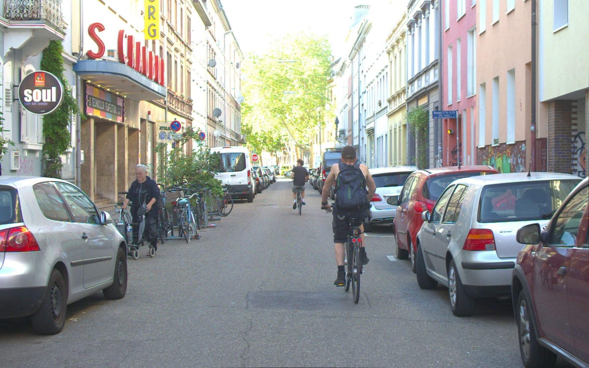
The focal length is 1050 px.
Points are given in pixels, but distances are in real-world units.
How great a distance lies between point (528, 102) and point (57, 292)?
57.8 feet

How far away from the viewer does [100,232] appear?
1128 centimetres

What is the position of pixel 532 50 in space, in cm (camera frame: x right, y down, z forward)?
(564, -303, 2470)

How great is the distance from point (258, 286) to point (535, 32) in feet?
43.6

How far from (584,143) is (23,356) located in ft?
53.1

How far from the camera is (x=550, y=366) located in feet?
25.4

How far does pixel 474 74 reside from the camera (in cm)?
3406

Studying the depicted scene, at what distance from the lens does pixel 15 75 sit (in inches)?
899

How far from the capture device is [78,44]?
1161 inches

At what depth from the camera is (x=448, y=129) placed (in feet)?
128

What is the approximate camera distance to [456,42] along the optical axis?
38.1 meters

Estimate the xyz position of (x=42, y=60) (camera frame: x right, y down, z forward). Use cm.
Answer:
(-604, -288, 2540)

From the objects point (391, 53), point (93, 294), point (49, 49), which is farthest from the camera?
point (391, 53)

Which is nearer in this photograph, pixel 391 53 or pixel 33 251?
pixel 33 251

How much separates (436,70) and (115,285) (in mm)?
32861

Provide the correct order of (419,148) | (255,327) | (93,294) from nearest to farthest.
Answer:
(255,327) → (93,294) → (419,148)

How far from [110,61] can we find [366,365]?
87.3 feet

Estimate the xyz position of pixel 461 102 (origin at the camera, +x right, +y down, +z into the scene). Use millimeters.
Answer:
(6045, -2755, 37564)

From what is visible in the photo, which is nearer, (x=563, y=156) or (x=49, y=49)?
(x=563, y=156)

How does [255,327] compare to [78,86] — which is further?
[78,86]

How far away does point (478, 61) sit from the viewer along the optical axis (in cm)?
3356

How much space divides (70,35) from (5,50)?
2195 mm

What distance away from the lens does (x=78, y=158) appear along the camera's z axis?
29394 millimetres
